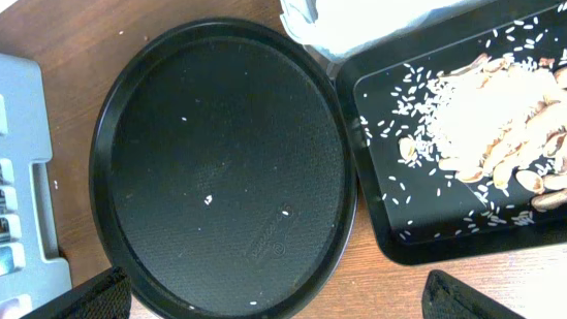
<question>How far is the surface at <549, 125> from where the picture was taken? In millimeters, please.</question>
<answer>271 mm</answer>
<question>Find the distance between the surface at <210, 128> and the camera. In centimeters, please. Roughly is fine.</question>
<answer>40 cm</answer>
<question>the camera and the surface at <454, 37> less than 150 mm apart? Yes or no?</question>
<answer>no</answer>
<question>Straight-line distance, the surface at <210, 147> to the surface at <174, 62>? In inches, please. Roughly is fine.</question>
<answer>5 in</answer>
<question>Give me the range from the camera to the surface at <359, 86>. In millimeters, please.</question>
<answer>335 mm</answer>
